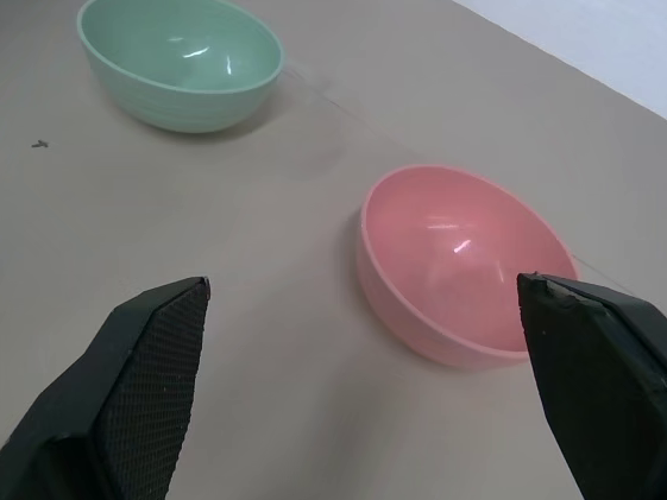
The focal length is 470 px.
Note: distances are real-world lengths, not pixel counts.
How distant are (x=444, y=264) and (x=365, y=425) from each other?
0.118 metres

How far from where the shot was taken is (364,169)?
35.5 cm

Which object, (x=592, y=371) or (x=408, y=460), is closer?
(x=592, y=371)

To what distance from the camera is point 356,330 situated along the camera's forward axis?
0.263 meters

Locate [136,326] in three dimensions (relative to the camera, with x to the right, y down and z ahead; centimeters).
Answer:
(-3.1, 1.2, 7.2)

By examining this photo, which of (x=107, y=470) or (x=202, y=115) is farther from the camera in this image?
(x=202, y=115)

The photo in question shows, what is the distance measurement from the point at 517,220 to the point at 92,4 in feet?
0.997

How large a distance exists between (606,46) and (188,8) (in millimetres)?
648

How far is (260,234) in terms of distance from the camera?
285mm

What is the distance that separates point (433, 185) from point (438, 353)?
0.116 meters

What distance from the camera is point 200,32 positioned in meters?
0.355

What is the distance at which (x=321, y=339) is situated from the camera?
0.254 m

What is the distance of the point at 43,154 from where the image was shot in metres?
0.273

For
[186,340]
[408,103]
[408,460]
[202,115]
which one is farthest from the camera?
[408,103]

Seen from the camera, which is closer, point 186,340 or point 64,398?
point 64,398

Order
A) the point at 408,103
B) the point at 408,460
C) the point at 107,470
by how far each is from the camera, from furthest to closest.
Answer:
1. the point at 408,103
2. the point at 408,460
3. the point at 107,470

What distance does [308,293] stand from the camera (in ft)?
0.884

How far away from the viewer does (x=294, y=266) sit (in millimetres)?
278

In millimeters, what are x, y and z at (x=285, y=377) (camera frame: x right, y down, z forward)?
(-24, 63, 234)

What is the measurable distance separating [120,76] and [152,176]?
0.202 feet

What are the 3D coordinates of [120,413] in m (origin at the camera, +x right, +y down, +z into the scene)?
(-0.028, 0.022, 0.062)

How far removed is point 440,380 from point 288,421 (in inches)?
3.47

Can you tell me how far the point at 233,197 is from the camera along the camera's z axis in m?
0.296
